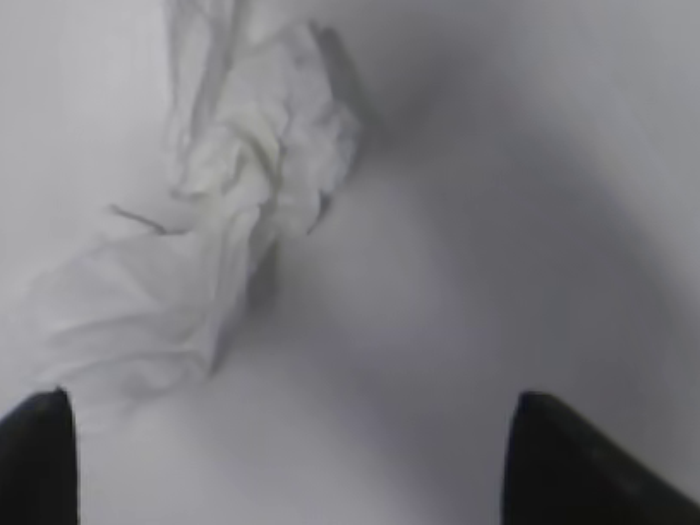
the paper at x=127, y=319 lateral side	Left
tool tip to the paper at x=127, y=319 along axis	8.2 cm
